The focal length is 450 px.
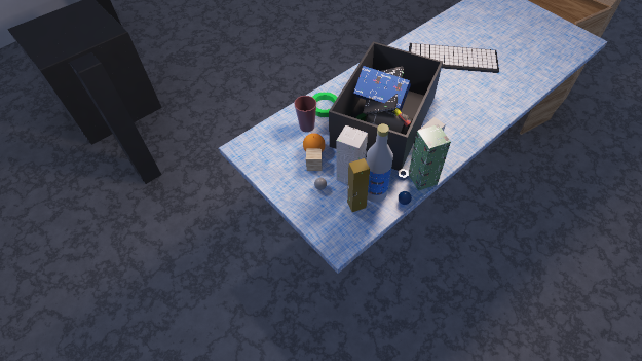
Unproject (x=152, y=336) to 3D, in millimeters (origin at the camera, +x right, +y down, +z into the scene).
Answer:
(-775, 722, 2114)

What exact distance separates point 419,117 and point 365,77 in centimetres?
22.3

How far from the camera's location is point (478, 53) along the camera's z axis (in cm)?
176.9

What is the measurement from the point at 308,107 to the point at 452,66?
0.624 metres

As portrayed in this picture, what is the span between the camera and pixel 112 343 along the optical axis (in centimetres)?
210.5

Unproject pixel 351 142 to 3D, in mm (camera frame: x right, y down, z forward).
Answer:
(90, -110, 1280)

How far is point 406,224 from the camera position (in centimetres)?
241.1

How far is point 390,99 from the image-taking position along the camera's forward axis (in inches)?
56.62

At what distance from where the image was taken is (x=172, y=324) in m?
2.144

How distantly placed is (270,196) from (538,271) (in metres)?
1.570

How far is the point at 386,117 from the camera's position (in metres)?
1.472

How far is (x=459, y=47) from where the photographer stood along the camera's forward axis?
5.886 ft

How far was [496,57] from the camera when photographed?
5.775ft

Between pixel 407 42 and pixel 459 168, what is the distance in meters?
0.661

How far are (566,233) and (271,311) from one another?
5.311ft

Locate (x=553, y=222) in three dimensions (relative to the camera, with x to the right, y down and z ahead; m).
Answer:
(1.287, 0.232, 2.385)

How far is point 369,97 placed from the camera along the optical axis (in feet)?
4.788

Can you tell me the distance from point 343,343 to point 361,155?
3.624ft
